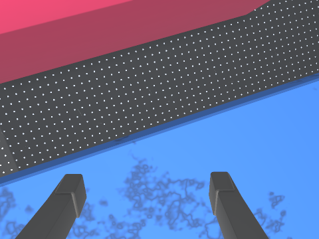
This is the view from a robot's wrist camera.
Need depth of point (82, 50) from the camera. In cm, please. 73.2 centimeters
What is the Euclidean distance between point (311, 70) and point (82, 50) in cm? 94.1 centimeters
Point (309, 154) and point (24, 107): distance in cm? 92.5 centimeters
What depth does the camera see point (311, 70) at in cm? 104.9 centimeters
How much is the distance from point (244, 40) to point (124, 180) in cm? 94.6 centimeters
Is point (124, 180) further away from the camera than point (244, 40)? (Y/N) N
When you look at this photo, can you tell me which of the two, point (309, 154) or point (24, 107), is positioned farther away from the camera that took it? point (24, 107)
